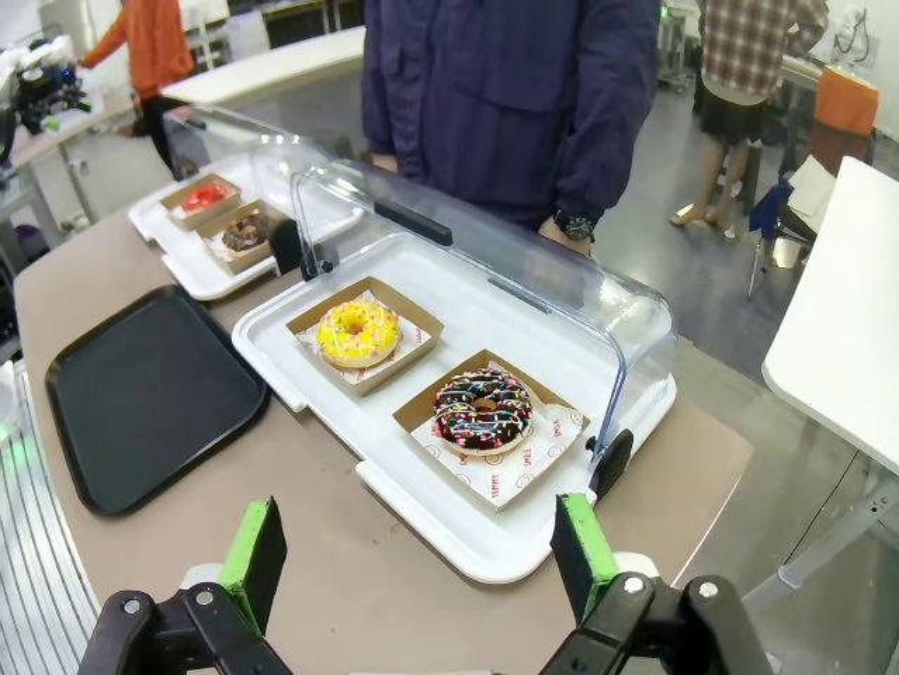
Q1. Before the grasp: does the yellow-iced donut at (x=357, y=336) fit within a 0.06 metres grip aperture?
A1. nope

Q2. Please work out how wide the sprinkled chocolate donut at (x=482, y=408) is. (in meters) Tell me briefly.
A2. About 0.091 metres, judging by the image.

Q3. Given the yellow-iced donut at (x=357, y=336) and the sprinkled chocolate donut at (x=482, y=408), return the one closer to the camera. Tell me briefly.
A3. The sprinkled chocolate donut.

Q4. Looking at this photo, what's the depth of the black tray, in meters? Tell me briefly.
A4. Around 0.556 metres.

